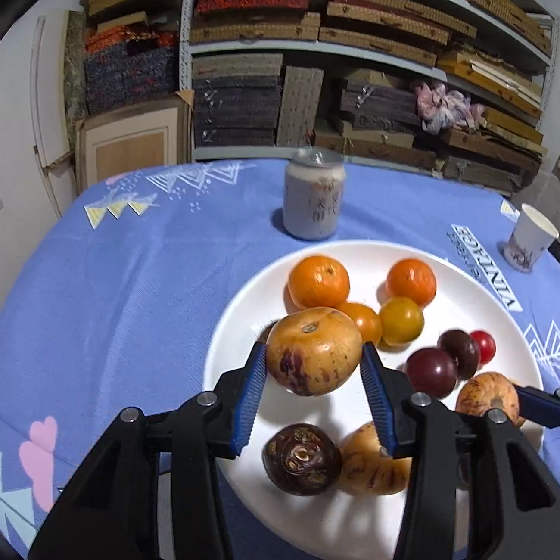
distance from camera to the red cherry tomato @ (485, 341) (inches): 7.1
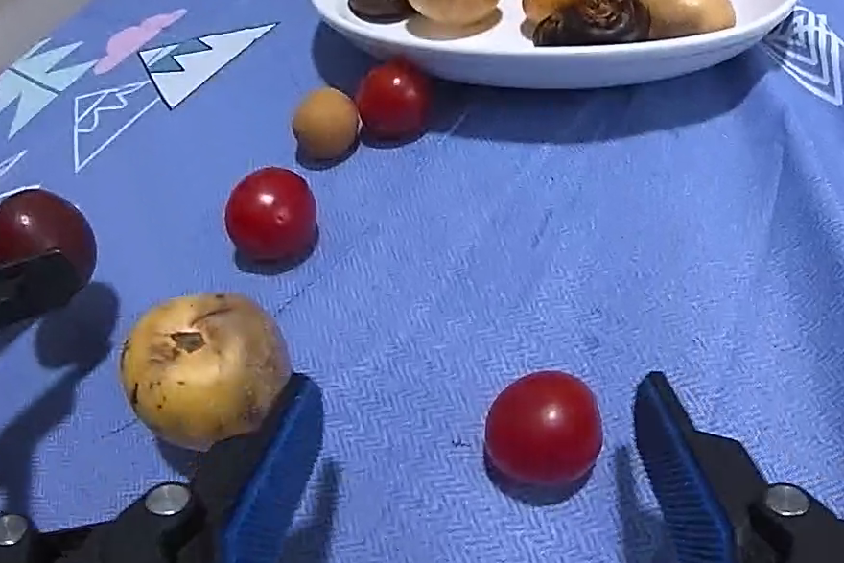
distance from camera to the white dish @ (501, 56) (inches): 8.0
